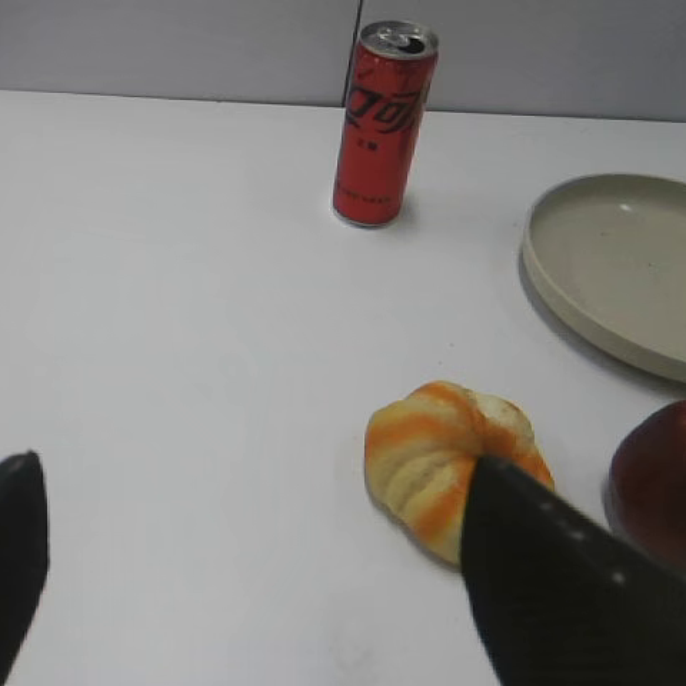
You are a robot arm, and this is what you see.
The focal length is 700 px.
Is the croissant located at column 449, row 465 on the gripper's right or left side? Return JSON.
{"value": "right"}

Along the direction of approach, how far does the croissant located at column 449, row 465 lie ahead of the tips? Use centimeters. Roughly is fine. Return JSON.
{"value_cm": 17}

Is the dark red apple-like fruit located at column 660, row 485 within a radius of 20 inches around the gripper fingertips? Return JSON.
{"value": true}

